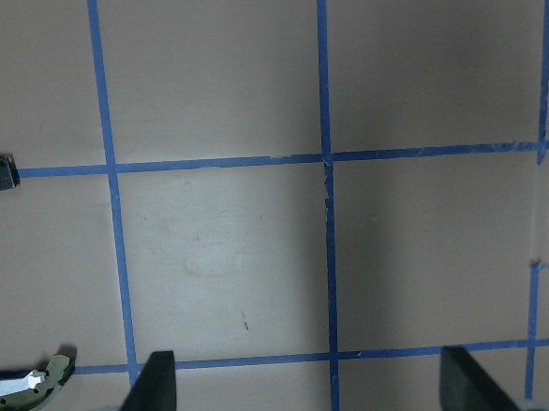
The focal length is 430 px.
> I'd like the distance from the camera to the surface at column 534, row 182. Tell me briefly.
19.6 inches from the camera.
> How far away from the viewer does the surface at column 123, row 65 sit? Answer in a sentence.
The camera is 18.2 inches from the surface at column 123, row 65.
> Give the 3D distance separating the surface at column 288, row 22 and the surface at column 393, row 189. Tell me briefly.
8.6 inches
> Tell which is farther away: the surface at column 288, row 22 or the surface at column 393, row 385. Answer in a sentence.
The more distant is the surface at column 393, row 385.
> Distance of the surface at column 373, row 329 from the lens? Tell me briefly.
About 20.6 inches from the camera.
